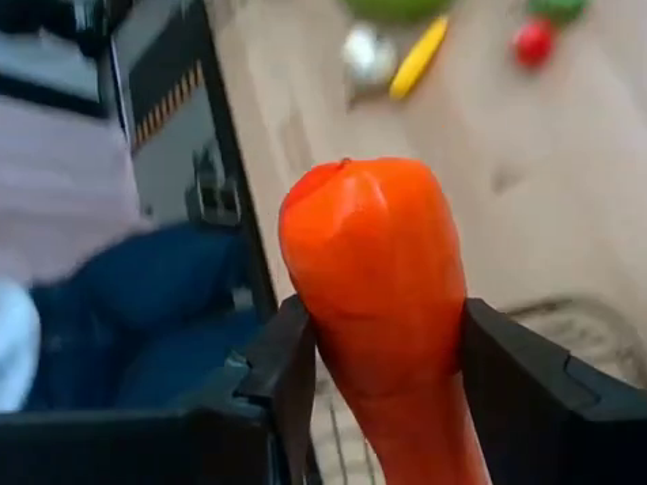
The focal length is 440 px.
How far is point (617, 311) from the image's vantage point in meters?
0.250

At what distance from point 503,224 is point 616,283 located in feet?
0.258

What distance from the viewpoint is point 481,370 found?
0.085 metres

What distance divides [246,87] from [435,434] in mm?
473

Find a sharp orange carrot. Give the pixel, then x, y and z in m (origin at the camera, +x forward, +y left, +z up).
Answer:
(375, 290), at (0.093, -0.011, -0.010)

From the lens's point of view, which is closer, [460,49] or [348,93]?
[460,49]

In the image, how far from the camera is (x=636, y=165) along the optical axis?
24.8 cm

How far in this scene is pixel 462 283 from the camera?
0.340 feet

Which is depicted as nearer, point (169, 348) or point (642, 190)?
point (642, 190)

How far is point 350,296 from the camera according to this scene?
0.094 meters

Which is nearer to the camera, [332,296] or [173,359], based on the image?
[332,296]

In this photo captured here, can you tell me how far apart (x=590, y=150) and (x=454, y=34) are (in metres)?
0.140

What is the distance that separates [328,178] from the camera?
0.323 feet

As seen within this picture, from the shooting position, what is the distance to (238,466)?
37 millimetres

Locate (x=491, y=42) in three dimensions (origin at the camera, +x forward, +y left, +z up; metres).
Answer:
(0.314, -0.123, 0.146)

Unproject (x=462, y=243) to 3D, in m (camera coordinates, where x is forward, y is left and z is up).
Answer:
(0.320, -0.103, -0.001)

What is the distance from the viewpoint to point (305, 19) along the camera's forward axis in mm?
451

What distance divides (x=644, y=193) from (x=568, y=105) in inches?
2.90
